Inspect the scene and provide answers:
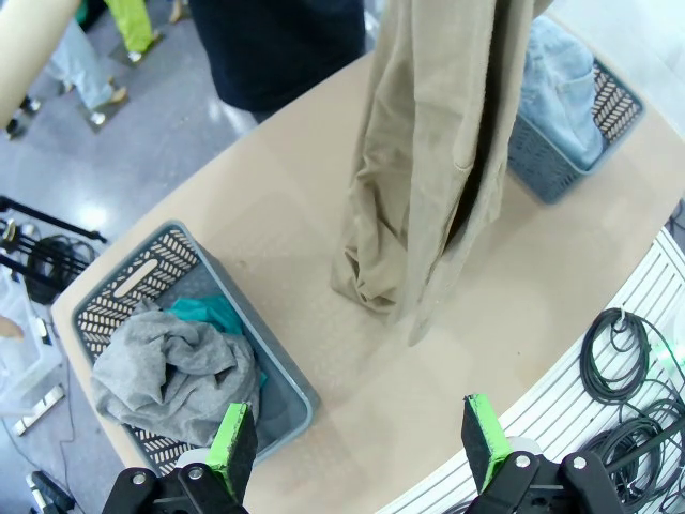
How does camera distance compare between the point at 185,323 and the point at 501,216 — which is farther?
the point at 501,216

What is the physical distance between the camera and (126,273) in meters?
0.459

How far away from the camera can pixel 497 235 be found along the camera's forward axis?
544 mm

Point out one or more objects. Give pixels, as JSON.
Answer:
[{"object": "teal green garment", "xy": [213, 318]}]

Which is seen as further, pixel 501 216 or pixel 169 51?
pixel 169 51

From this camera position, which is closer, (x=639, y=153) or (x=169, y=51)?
(x=639, y=153)

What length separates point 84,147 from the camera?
1560 mm

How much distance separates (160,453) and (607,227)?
2.471 ft

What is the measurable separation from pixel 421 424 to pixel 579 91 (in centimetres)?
50.3

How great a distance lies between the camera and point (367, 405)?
0.500m

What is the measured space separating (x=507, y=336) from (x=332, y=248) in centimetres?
28.1

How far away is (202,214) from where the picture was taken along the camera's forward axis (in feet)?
1.889

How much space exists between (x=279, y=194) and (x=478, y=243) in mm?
304

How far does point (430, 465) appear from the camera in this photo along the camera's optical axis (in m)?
0.475

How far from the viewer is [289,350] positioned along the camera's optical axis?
52.3 cm

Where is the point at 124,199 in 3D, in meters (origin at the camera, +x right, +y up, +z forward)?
(-0.914, 0.268, 1.469)

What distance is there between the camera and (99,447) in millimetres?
1294

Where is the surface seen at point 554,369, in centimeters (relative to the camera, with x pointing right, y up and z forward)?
(39.3, -19.6, 62.0)
